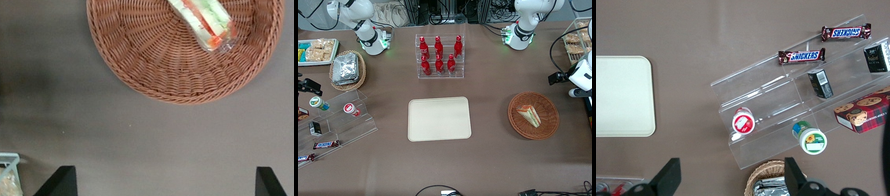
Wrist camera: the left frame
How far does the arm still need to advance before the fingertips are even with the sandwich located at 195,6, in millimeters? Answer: 263 mm.
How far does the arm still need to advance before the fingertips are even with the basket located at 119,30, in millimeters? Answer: 359 mm.
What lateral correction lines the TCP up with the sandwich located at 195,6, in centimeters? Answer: That's 2.0 cm to the right.
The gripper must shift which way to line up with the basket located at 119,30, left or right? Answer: Left, I think.
